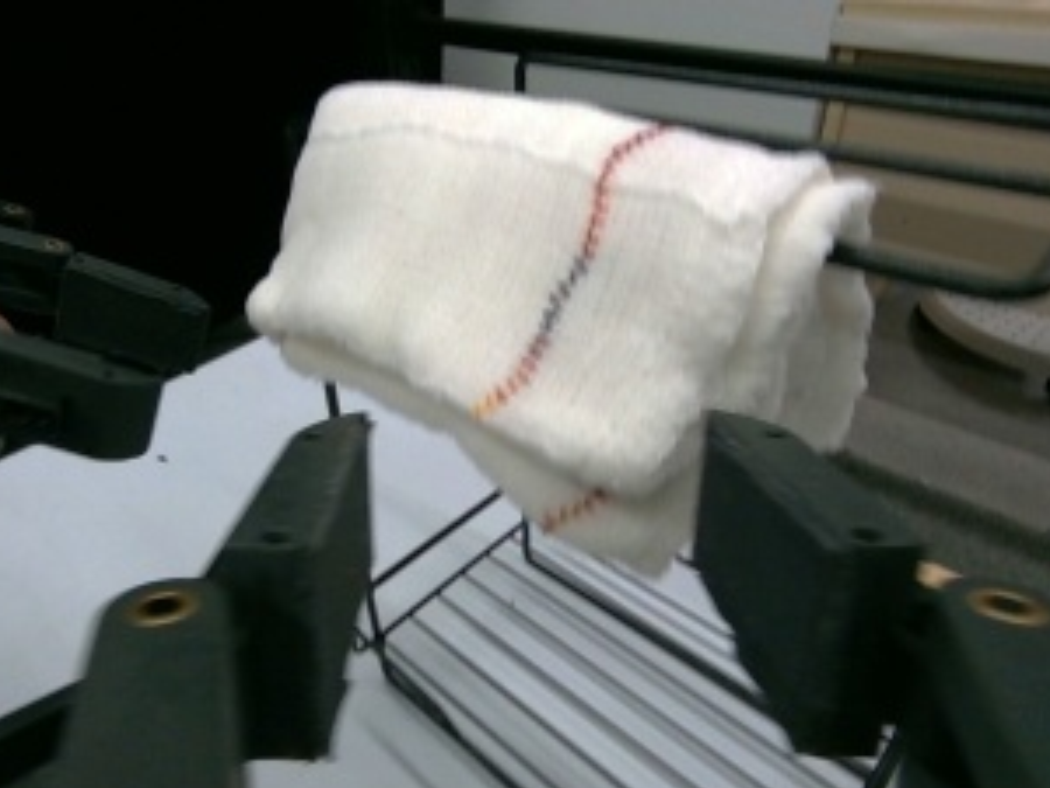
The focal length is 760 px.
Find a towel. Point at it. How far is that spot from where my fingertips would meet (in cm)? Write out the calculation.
Where the fingertips would meet: at (531, 464), depth ≈ 11.2 cm
Towel: at (551, 274), depth ≈ 15.4 cm
Forward = object depth - fingertip depth = 15.4 - 11.2 = 4.2 cm
Right of the fingertips ≈ 0.7 cm
Down from the fingertips ≈ -3.6 cm
Straight-line distance = √(forward² + right² + down²) = √(4.2² + 0.7² + (-3.6)²) = 5.6 cm
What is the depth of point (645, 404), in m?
0.141
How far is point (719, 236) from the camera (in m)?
0.130
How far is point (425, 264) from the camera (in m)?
0.175
